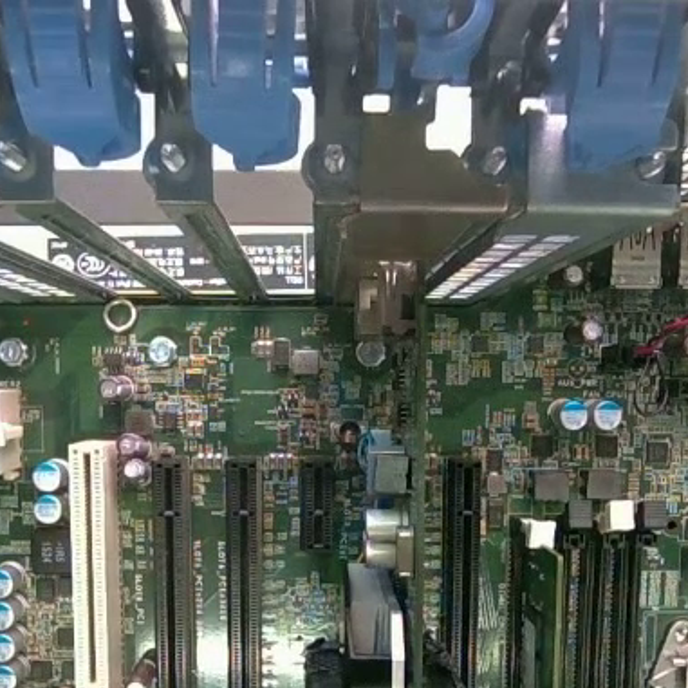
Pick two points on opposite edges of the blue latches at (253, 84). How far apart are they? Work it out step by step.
Real size ≈ 1.1 cm
Edge pixels: (190, 84), (293, 84)
Size in pixels = 293 − 190 = 103 px
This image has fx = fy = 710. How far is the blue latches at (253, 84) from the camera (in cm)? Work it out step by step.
Distance from the camera = focal length × real size ÷ size in pixels = 710 × 1.1 ÷ 103 = 7.6 cm
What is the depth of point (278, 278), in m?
0.168
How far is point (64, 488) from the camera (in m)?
0.198
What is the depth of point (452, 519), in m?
0.202
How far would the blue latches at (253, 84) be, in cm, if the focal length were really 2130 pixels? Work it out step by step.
Distance from the camera = focal length × real size ÷ size in pixels = 2130 × 1.1 ÷ 103 = 22.7 cm
